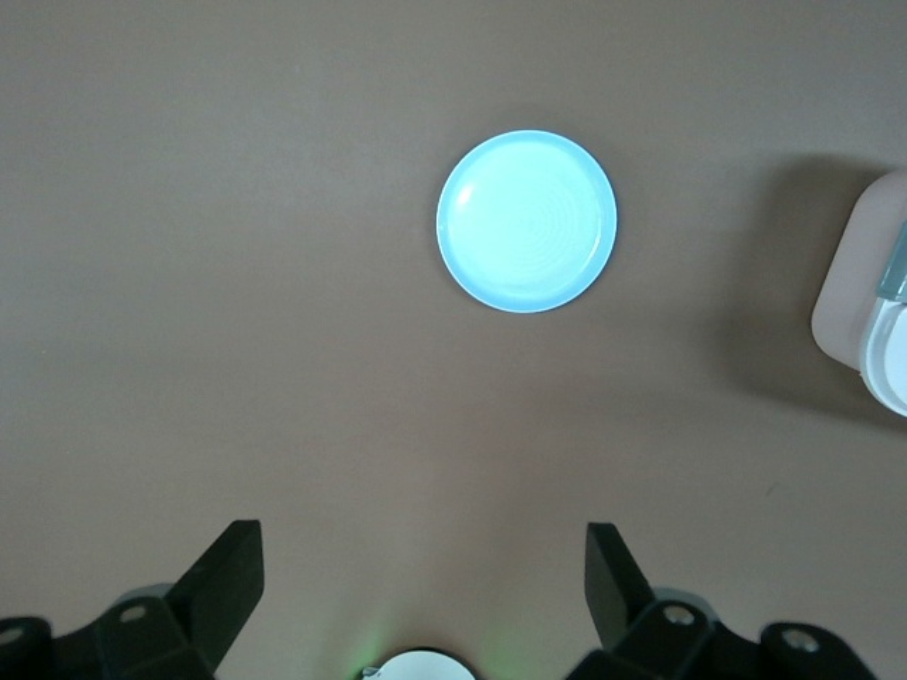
is the light blue plate thinner than 9 centimeters across
Return JSON.
Answer:
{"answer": false}
The light blue plate — depth (cm)? Return JSON.
Answer:
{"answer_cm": 57.7}
